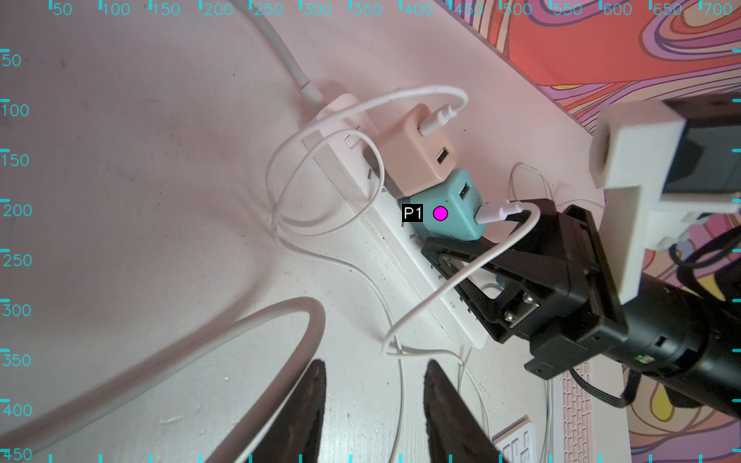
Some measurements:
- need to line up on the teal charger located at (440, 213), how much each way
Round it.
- right: 4 cm / up: 2 cm
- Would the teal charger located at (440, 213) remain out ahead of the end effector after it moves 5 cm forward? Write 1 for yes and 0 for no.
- 1
